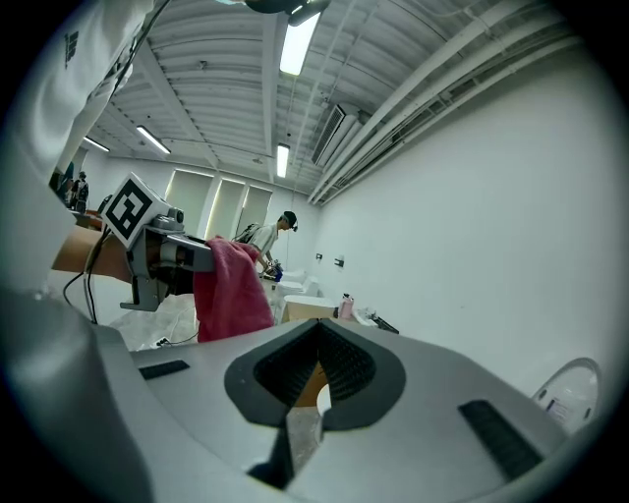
Need depth of the spot at pixel (323, 222) from the camera.
[1] 23.1 feet
[2] 12.7 feet
Answer: 2
Please tell me the depth of the spot at pixel (190, 201) as seen from the camera.
[1] 6.9 feet
[2] 4.2 feet
[3] 11.5 feet
Answer: 3
Is the spot at pixel (201, 219) farther from the camera than the spot at pixel (197, 147)?
[1] No
[2] Yes
Answer: 2
What's the depth of the spot at pixel (399, 182) in this frame?
[1] 2.2 feet
[2] 1.1 feet
[3] 4.6 feet
Answer: 3
Quick one: depth of the spot at pixel (288, 184)?
[1] 9.1 feet
[2] 13.4 feet
Answer: 2
what is distance of the spot at pixel (294, 246) to the camera
[1] 14.0 feet
[2] 26.8 feet
Answer: 1
